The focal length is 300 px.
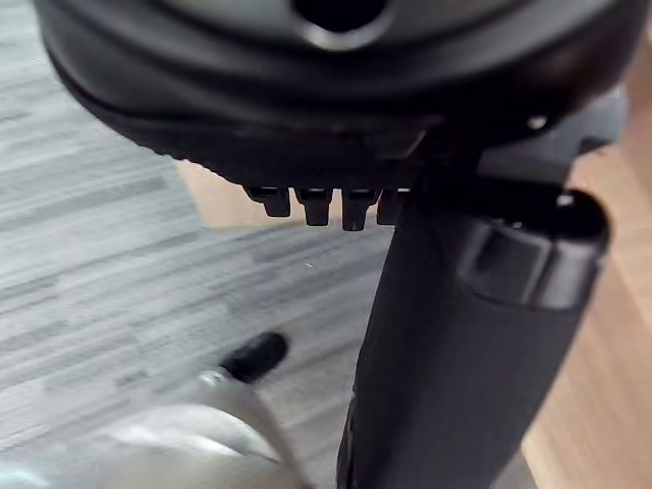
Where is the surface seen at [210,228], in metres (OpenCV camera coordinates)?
(-0.247, -0.059, 0.578)

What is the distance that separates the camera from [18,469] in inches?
17.43

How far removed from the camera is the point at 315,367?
56.1cm

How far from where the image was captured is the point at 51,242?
1.706 feet

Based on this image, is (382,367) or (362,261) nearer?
(382,367)

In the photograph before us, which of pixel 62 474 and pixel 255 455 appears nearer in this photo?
pixel 255 455

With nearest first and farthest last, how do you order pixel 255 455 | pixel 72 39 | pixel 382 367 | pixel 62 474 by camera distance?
pixel 72 39
pixel 382 367
pixel 255 455
pixel 62 474

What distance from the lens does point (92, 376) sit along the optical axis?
1.620 ft

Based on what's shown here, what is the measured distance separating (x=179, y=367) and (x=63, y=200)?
366 millimetres

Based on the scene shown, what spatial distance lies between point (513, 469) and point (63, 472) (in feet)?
2.56

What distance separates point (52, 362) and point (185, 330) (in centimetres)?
20.5

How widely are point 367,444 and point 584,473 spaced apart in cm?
60.8

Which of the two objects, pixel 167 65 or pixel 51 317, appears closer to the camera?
pixel 167 65

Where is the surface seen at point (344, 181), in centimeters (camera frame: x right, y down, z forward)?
(0.1, -1.8, 7.2)

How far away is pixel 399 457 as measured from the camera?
0.06 m

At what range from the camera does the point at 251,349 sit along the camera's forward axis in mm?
536

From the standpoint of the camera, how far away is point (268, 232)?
59.8 cm

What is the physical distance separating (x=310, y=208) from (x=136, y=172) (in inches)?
23.58

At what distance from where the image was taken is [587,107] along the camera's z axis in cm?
4.2

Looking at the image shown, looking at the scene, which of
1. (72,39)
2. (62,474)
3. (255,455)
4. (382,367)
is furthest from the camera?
(62,474)

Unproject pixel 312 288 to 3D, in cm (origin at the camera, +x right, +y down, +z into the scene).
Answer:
(-5.3, 5.7, 59.1)

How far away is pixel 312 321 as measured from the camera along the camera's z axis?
578 millimetres

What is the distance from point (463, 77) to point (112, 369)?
0.64 metres
